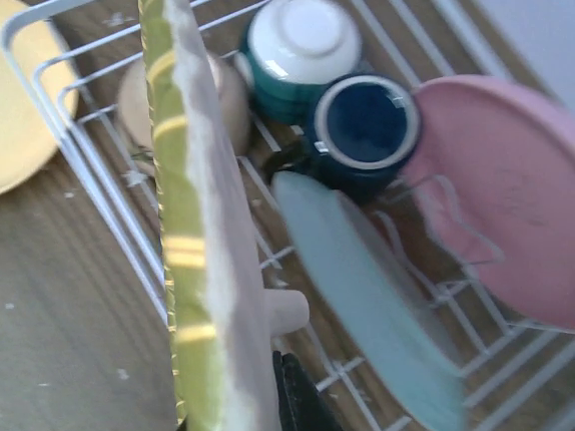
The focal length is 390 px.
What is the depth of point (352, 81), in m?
0.278
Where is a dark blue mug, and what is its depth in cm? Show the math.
Pixel: (362, 128)
Opposite edges: (309, 112), (393, 179)
Size in the image = sqrt((393 - 309)**2 + (179 - 112)**2) = 107 px
Actual size ~ 7.6 cm
Distance = focal length * actual size / size in the image = 390 * 7.6 / 107 = 27.7 cm
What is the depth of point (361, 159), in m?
0.270
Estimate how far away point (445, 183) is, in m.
0.320
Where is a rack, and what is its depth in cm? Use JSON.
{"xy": [507, 346], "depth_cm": 37.2}
